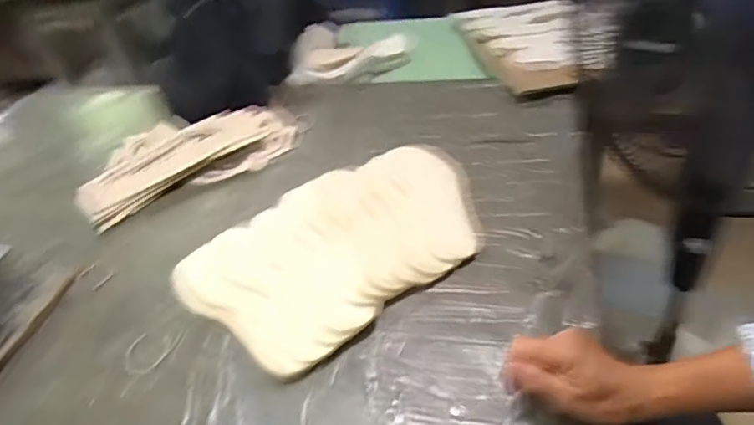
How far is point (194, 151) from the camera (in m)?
0.823
